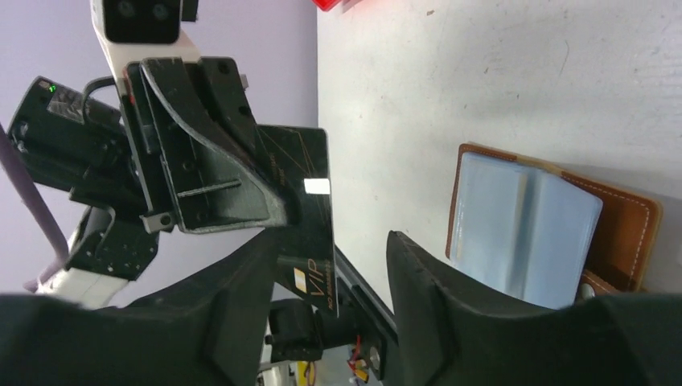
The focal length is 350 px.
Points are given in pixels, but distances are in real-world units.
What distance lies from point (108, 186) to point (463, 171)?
0.277 metres

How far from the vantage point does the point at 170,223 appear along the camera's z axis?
8.06 inches

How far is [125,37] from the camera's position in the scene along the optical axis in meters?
0.204

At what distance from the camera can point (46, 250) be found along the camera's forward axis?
64.6 centimetres

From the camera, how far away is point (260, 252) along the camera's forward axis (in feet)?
0.361

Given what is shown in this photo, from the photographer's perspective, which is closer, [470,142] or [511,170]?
[511,170]

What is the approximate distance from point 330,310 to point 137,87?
0.162 m

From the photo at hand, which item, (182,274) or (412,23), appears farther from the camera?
(182,274)

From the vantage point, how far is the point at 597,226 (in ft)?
0.585

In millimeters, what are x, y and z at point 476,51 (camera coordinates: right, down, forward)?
(107, -110, 269)

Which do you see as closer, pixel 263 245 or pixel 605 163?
pixel 263 245

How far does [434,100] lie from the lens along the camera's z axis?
1.080ft

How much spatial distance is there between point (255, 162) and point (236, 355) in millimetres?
109

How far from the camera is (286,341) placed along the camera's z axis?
0.486m

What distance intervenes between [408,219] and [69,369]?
37.7cm

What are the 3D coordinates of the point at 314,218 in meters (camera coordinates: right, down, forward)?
(-0.011, 0.012, 0.159)

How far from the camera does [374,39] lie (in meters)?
0.438

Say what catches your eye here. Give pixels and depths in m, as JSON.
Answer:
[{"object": "dark card", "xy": [306, 201], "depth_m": 0.162}]
